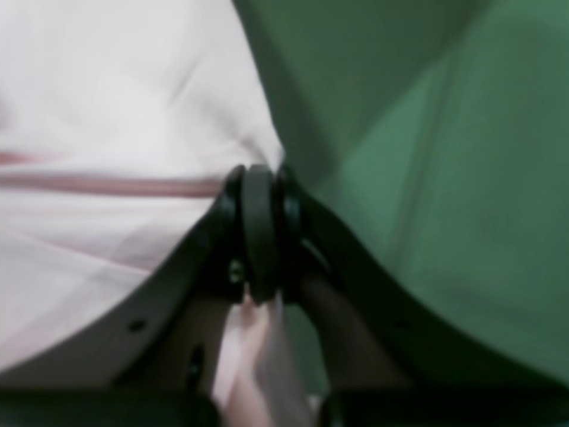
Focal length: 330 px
Input: Depth to pixel (533, 229), please.
Output: 15.3cm
Input: Depth to pixel (304, 359), please.
Output: 12.9cm
Input: Depth to pixel (94, 280), please.
Output: 13.4cm
Input: Depth to pixel (566, 126), please.
Output: 15.8cm
